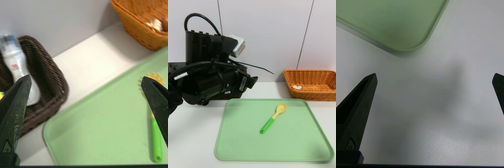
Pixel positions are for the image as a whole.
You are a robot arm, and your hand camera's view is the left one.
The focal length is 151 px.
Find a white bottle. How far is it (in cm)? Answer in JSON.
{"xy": [16, 63], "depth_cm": 30.1}
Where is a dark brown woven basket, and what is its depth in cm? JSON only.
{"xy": [52, 77], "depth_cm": 29.0}
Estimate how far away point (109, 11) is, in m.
0.42
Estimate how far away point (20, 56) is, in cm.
30.4
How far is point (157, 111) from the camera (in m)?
0.10
